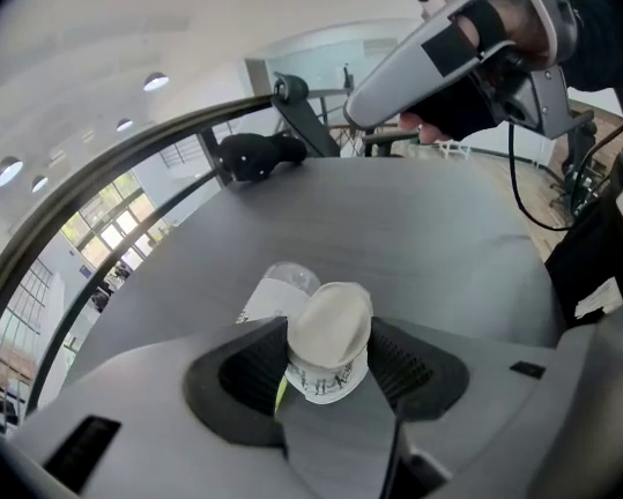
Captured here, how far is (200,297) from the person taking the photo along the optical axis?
0.25 m

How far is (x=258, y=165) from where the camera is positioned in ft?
1.51

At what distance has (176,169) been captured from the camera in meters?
4.38

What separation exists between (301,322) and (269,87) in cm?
560.7

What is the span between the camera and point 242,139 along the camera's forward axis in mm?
416

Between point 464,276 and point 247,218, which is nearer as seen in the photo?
point 464,276

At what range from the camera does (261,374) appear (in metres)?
0.07

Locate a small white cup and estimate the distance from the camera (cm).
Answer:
(329, 337), 8.9 cm

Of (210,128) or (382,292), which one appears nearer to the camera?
(382,292)

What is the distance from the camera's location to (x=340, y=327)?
9.1 centimetres

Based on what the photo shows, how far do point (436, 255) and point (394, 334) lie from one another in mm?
198

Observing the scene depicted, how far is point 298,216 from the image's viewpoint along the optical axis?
1.121 feet

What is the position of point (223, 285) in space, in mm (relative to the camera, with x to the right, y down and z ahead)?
(-136, 58, 259)

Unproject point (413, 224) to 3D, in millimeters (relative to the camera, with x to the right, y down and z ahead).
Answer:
(169, -39, 262)

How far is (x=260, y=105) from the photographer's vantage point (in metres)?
0.68

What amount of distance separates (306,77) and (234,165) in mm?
5172

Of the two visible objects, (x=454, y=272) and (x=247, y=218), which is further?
(x=247, y=218)

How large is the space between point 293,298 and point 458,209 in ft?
1.07
